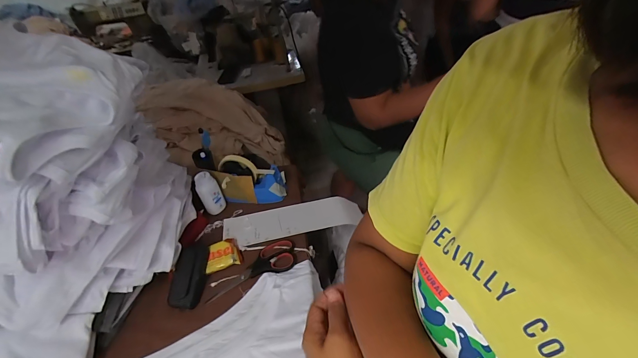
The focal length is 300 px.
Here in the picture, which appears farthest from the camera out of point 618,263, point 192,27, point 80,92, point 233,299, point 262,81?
point 192,27

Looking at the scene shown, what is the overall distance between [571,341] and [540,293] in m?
0.024

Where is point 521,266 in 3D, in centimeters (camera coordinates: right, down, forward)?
(11.8, 5.1, 17.3)

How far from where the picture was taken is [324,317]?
32.4 cm

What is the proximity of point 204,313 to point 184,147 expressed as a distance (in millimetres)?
391

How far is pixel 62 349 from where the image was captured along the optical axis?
418mm

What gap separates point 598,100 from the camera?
159 mm

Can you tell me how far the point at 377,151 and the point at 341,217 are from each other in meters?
0.398

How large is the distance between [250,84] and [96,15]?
1.052m

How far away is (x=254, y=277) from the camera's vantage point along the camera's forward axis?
0.545m

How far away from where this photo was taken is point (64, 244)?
1.270ft

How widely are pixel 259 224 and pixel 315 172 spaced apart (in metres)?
1.273

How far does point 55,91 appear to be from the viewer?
34.0 centimetres

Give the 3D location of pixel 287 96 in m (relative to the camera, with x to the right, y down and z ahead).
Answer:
(-0.178, -0.464, 1.679)

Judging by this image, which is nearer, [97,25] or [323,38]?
[323,38]

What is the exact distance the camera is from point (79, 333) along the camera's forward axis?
1.436 feet

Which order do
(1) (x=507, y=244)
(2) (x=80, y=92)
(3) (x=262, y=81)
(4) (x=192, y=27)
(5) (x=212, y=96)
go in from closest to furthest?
(1) (x=507, y=244) < (2) (x=80, y=92) < (5) (x=212, y=96) < (3) (x=262, y=81) < (4) (x=192, y=27)

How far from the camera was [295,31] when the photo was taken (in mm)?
1751

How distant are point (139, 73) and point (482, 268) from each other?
441 millimetres

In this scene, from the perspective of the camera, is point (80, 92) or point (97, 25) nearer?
point (80, 92)

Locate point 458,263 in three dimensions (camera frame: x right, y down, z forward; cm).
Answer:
(9.8, 5.9, 21.0)

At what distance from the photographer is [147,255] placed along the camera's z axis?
0.492m
